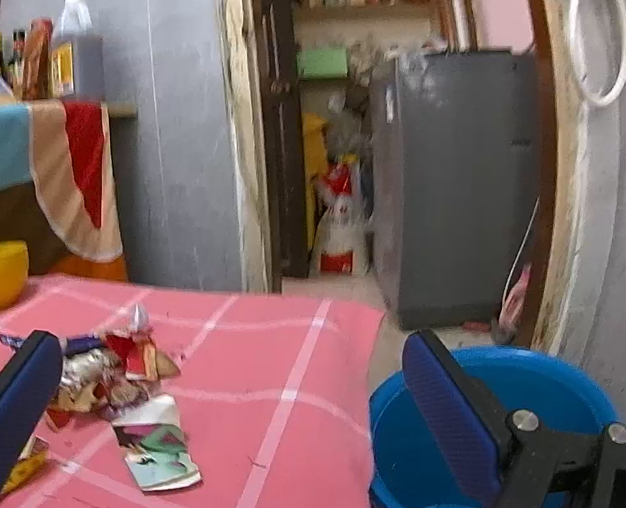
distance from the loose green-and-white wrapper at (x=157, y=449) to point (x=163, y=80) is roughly 72.5 centimetres
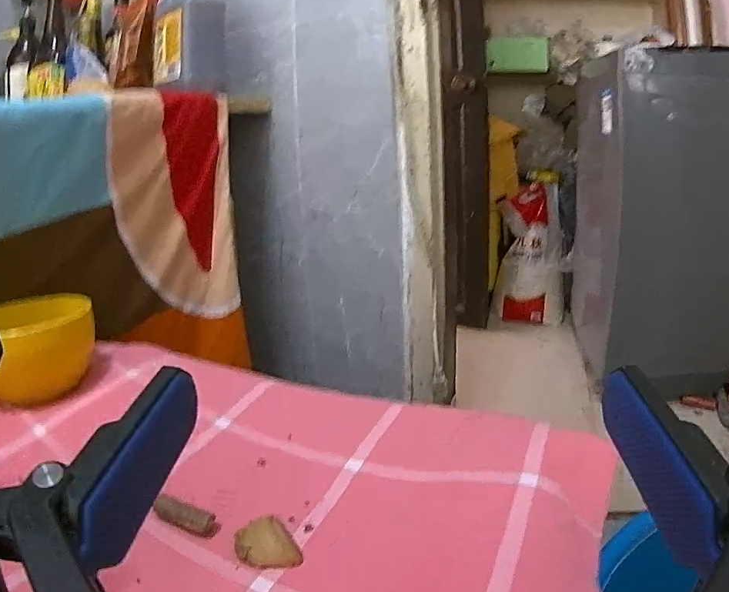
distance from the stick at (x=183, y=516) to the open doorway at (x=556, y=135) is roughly 153.9 centimetres
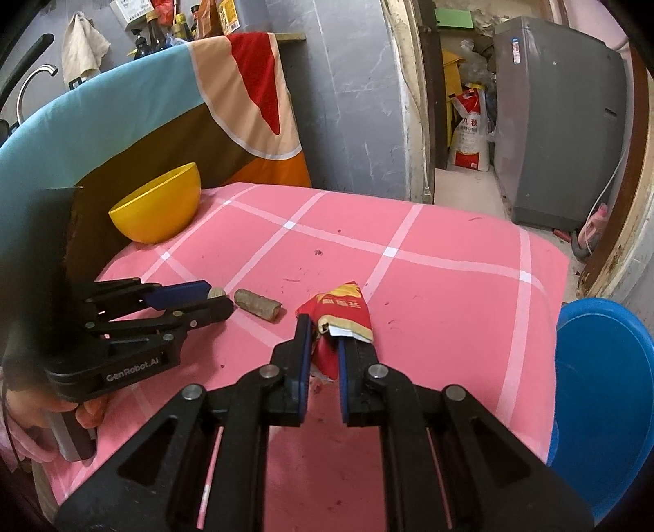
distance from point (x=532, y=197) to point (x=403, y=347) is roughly 101.2 centimetres
